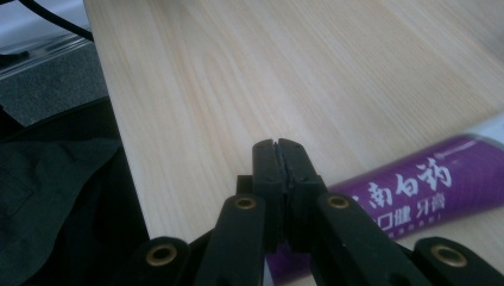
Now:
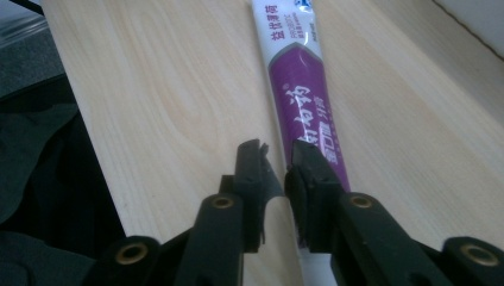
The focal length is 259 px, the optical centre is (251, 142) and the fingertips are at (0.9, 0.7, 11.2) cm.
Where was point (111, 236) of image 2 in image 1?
out of view
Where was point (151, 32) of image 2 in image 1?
[215, 78]
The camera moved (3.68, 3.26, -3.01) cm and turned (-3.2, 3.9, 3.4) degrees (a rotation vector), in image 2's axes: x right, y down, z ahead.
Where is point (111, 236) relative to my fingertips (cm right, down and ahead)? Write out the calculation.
Match in image 1: out of view, so can't triangulate
Depth: about 21.9 cm
Right of the camera: about -12.0 cm
Down from the camera: about 8.0 cm
From the fingertips = (right, down, depth) - fingertips = (-12.0, 8.0, 21.9) - (0.9, 0.7, 11.2) = (-12.9, 7.3, 10.7) cm
Between the fingers? no
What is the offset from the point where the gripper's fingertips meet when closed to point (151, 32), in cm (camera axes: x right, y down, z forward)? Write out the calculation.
Match in image 1: (215, 78)
Lens distortion: small
Corrected for the turn = (215, 78) rotated by (3.2, -3.9, -3.4) degrees = (192, 64)
Disparity in x = 192 - 151 = 41 px
Pixels from centre = 192 - 251 = -59 px
Depth = (focal length * move right - pixels from centre * move ahead) / disparity = (259 * 3.68 - (-59) * (-3.01)) / 41 = (953.12 - 177.59) / 41 = 775.53 / 41 = 18.9 cm
Right of the camera = (x - centre x) * depth / focal length = (151 - 251) * 18.9 / 259 = -7.3 cm
Down from the camera = (y - centre y) * depth / focal length = (32 - 142) * 18.9 / 259 = -8.0 cm
From the fingertips = (right, down, depth) - fingertips = (-7.3, -8.0, 18.9) - (0.9, 0.7, 11.2) = (-8.2, -8.7, 7.7) cm
Between the fingers? no
